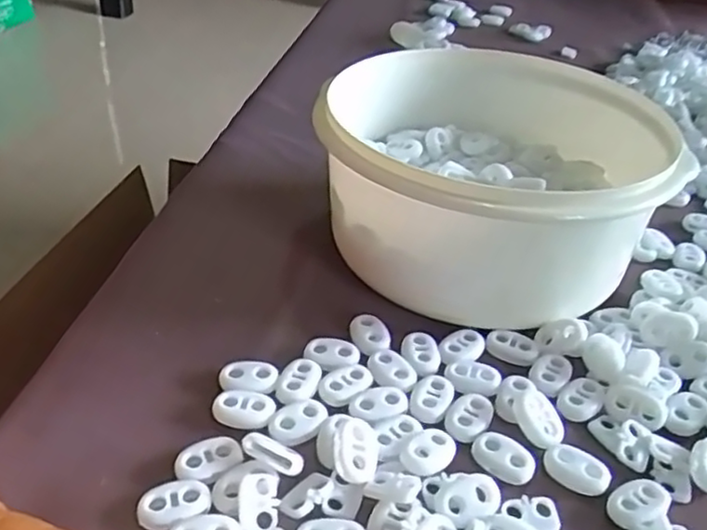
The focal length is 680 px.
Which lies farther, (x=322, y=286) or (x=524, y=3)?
(x=524, y=3)

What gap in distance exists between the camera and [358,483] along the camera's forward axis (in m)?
0.225

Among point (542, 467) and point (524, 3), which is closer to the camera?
point (542, 467)

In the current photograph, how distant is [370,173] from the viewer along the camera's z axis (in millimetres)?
265

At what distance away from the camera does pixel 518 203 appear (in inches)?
9.57

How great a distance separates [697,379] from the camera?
0.272m

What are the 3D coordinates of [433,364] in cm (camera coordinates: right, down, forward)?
(3.2, 4.0, 27.4)

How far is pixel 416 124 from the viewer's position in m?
0.368

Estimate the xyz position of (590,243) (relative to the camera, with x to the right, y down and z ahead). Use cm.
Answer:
(9.1, -0.8, 26.0)

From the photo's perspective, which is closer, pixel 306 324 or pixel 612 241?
pixel 612 241

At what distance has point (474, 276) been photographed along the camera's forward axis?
27.6 centimetres

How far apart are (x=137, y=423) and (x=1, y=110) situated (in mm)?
2088

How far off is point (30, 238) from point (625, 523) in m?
2.157

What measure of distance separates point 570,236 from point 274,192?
18.4cm

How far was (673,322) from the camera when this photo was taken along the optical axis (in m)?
0.280

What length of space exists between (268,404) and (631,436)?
5.25 inches

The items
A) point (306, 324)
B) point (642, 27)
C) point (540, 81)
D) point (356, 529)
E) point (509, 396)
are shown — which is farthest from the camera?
point (642, 27)

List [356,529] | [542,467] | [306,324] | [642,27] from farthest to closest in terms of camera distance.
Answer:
[642,27] > [306,324] > [542,467] > [356,529]

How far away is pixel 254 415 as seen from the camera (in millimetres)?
247

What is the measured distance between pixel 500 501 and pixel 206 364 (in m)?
0.126

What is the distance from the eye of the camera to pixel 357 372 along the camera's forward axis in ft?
0.876

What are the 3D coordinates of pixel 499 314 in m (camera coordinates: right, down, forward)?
(0.063, 0.021, 0.292)

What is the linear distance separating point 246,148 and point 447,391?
9.33 inches
